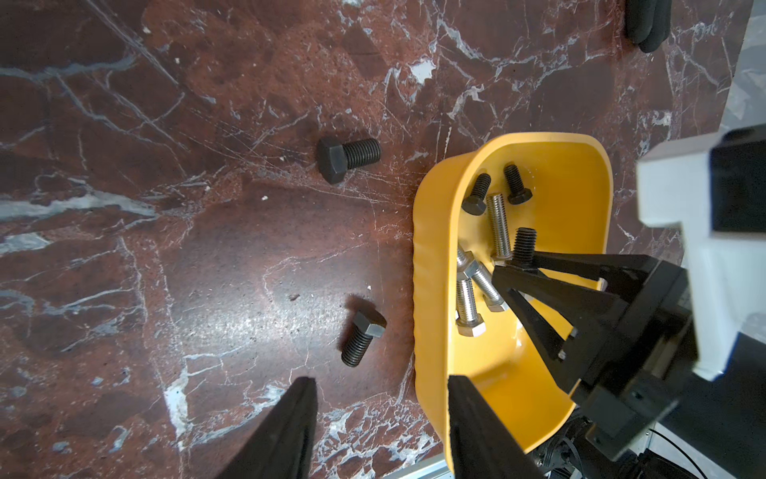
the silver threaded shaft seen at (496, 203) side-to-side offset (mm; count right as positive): 101
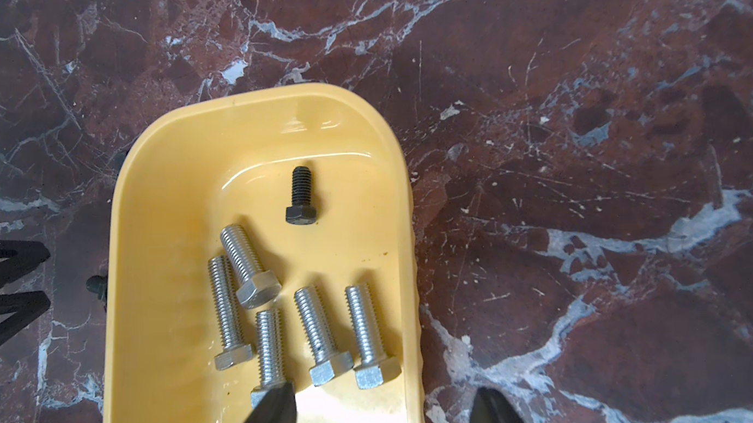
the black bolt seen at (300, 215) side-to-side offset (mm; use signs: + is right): -49
